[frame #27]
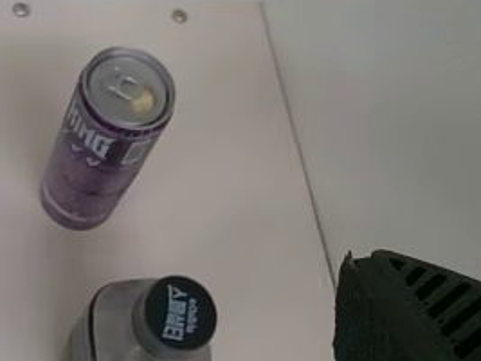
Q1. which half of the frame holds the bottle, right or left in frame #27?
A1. left

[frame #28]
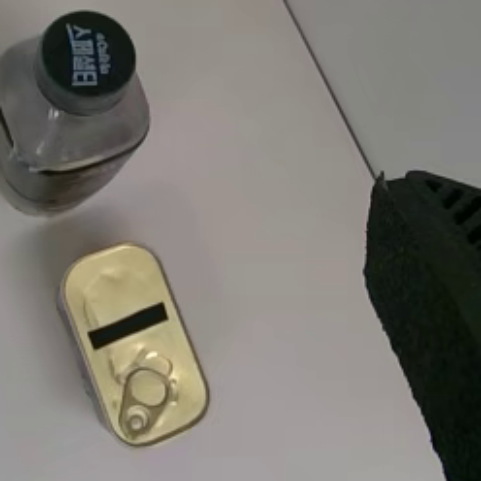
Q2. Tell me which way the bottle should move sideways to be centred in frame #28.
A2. right

